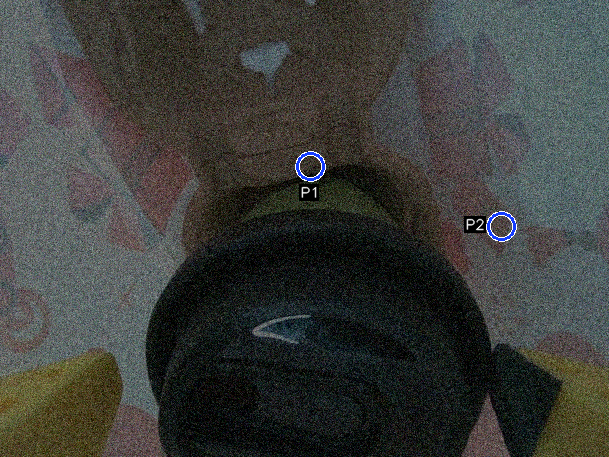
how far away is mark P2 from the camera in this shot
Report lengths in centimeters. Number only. 20.2
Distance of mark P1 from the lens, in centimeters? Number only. 15.2
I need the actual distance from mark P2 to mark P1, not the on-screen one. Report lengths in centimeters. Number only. 11.9
